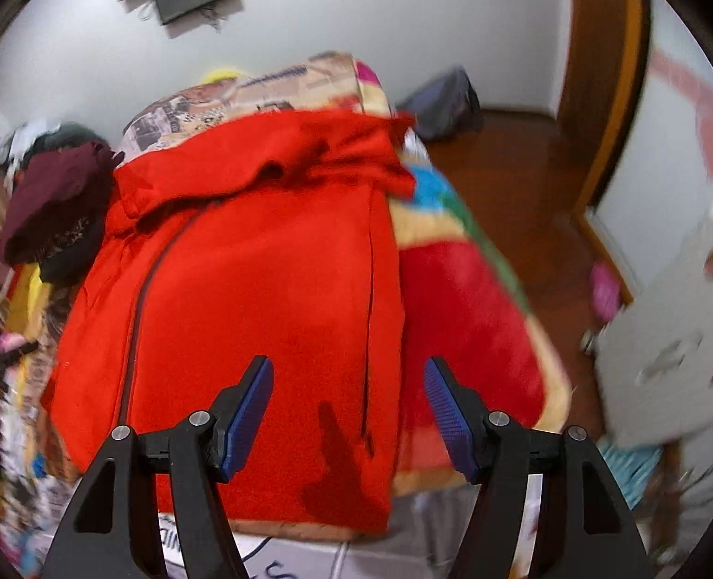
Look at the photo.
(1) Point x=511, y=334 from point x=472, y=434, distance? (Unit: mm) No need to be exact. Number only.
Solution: 143
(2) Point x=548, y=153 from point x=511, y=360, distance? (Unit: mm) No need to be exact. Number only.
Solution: 1671
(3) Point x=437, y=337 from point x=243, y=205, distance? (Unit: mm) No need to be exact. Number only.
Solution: 195
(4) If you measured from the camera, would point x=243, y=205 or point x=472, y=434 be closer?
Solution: point x=472, y=434
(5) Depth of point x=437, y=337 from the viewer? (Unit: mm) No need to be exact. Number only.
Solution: 180
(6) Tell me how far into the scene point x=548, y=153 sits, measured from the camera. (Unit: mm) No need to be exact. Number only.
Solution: 1231
